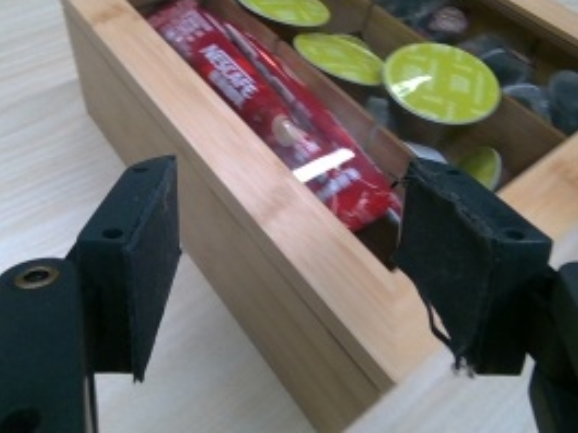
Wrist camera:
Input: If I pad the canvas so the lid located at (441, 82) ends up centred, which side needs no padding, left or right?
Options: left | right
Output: left
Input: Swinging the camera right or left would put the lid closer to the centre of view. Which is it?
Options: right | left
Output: right
